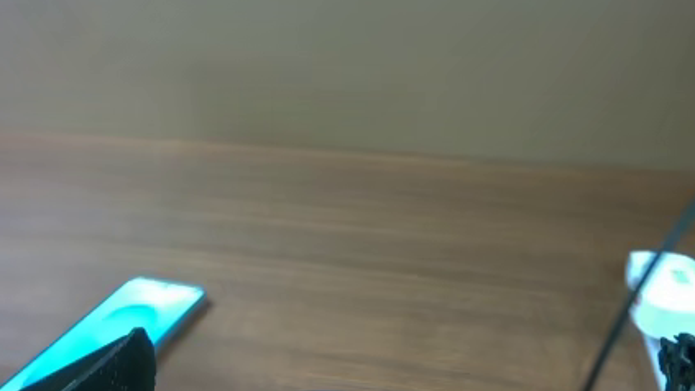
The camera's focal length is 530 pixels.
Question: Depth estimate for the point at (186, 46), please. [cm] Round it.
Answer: It's roughly 65 cm from the lens.

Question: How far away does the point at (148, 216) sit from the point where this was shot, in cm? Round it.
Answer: The depth is 54 cm.

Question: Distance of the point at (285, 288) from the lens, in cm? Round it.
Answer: 42 cm or so.

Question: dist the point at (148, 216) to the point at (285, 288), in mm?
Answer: Looks like 188 mm.

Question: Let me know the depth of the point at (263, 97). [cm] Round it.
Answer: Approximately 66 cm.

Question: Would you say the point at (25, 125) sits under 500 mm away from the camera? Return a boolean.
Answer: False

